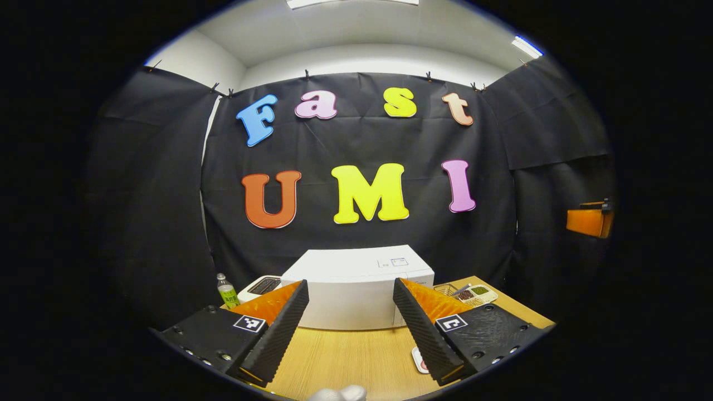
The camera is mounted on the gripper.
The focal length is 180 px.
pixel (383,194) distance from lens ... 0.784 meters
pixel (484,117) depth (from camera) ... 0.759 meters
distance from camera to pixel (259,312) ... 0.082 meters
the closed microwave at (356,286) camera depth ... 0.375 meters
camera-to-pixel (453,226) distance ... 0.757 meters
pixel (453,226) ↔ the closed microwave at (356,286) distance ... 0.614 meters
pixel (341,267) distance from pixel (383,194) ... 0.445 meters
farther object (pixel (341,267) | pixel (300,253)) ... Pixel (300,253)
